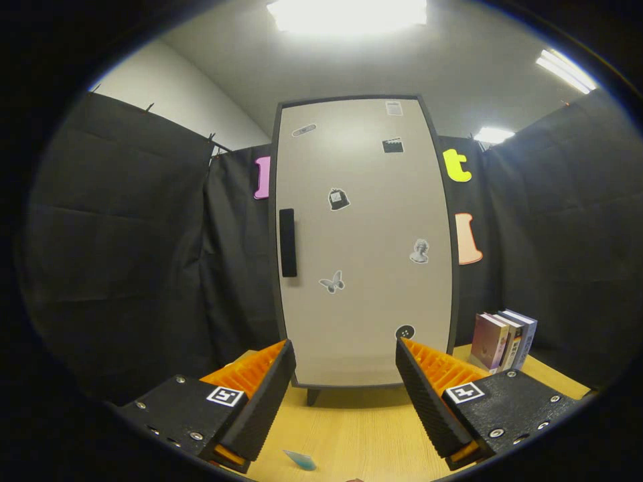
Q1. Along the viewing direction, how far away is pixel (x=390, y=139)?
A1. 0.388 m from the camera.

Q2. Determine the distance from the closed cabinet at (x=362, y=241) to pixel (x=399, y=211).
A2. Somewhere around 0.092 m.

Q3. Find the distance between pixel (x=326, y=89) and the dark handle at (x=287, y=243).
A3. The distance is about 2.506 m.

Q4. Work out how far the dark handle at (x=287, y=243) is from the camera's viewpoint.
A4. 0.403 m from the camera.

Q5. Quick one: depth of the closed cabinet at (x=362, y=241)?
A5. About 0.387 m.

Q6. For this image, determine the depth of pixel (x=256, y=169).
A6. The camera is 1.303 m from pixel (x=256, y=169).

